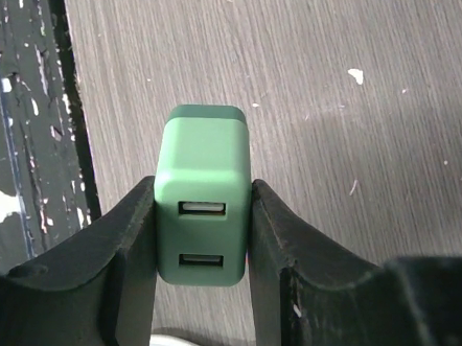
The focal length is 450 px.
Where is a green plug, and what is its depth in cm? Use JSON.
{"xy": [202, 176], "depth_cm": 11.6}
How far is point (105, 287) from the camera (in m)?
0.070
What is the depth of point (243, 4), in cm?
28.6
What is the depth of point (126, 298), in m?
0.083
